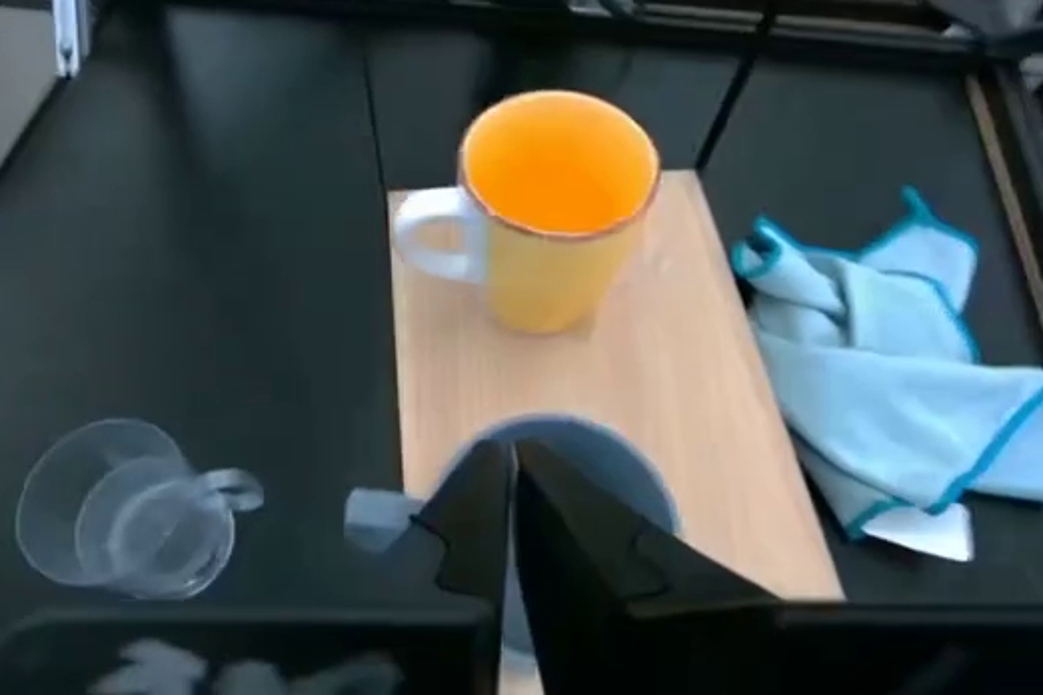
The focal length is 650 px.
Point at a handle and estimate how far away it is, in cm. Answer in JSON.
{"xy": [432, 204], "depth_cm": 29.8}
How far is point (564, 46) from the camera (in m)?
0.545
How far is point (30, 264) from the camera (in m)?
0.440
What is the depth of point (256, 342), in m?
0.411
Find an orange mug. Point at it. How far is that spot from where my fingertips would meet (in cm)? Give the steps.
Where the fingertips would meet: pixel (506, 464), depth ≈ 10.9 cm
Orange mug: pixel (548, 200), depth ≈ 32.2 cm
Forward = object depth - fingertip depth = 32.2 - 10.9 = 21.3 cm
Right of the fingertips ≈ 4.2 cm
Down from the fingertips ≈ -9.4 cm
Total distance = √(forward² + right² + down²) = √(21.3² + 4.2² + (-9.4)²) = 23.7 cm
